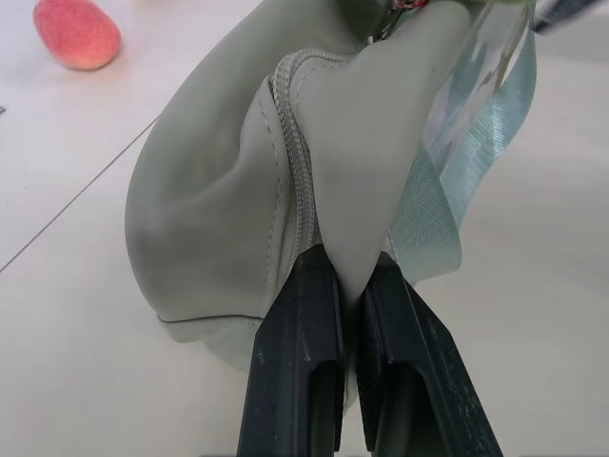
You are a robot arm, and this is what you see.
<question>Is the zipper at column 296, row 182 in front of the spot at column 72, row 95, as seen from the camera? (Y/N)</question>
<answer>Y.</answer>
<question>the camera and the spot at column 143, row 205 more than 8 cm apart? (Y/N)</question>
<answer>Y.</answer>
